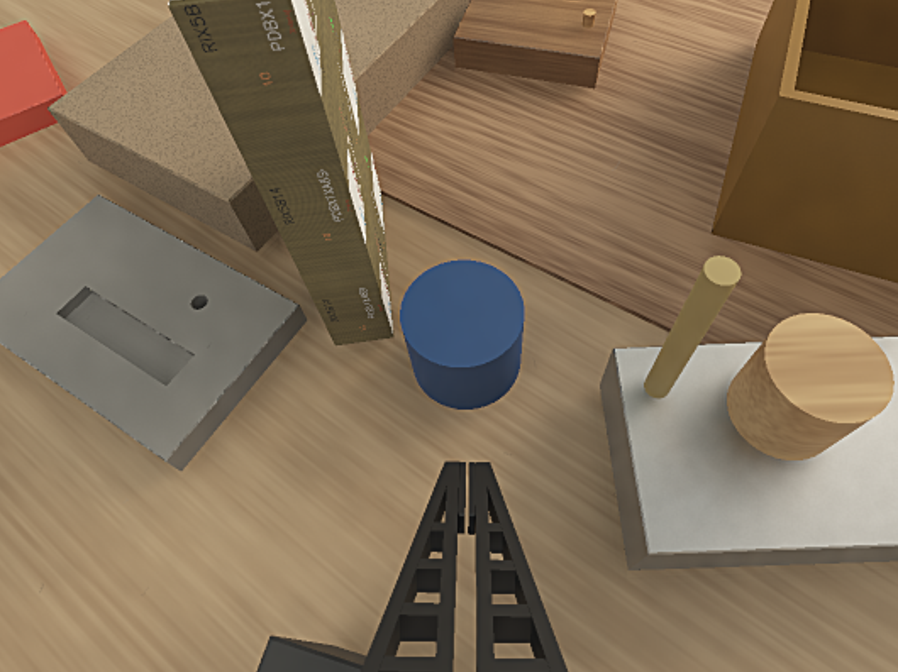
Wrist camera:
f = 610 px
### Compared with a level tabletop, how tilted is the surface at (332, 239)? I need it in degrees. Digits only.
90

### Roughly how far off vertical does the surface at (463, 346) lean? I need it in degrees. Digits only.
90

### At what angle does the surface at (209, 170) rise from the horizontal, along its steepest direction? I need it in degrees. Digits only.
0

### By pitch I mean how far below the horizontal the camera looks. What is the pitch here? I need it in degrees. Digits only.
62

